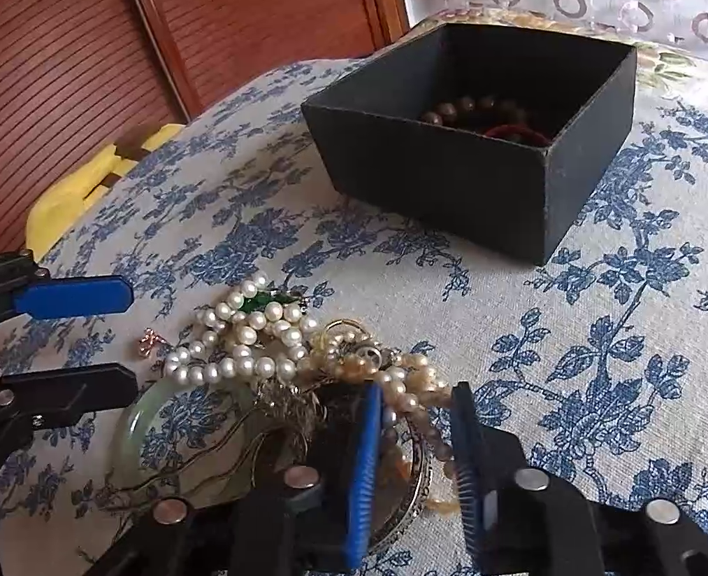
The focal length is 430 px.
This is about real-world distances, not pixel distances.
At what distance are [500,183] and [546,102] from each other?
118 millimetres

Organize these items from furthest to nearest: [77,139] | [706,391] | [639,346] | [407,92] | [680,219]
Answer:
[77,139] > [407,92] > [680,219] > [639,346] > [706,391]

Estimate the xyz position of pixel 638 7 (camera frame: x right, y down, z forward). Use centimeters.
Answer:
(118.1, -124.6, 126.9)

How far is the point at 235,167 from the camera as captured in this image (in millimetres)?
301

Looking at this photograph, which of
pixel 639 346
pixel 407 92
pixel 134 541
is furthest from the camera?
pixel 407 92

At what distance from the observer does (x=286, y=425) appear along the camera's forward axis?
0.15 metres

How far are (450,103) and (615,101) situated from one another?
11.7cm

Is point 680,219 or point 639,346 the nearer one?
point 639,346

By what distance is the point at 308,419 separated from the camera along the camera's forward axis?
0.14m

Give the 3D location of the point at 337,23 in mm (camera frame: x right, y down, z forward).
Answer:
(-75, -780, 1109)

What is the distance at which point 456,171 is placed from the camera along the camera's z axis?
0.511 feet

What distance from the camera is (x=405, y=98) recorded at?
0.24m

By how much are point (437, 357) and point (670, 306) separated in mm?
94

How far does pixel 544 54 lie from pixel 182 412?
262 millimetres

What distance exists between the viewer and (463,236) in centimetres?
18.4

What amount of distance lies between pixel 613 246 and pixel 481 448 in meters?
0.12

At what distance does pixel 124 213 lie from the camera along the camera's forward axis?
32.5 centimetres

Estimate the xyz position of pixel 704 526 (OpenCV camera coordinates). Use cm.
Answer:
(10.1, 7.2, 8.1)

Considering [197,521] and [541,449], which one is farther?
[541,449]

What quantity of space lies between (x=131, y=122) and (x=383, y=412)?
0.94 m

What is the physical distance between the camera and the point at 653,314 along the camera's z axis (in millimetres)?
132

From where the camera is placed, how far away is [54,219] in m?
0.53
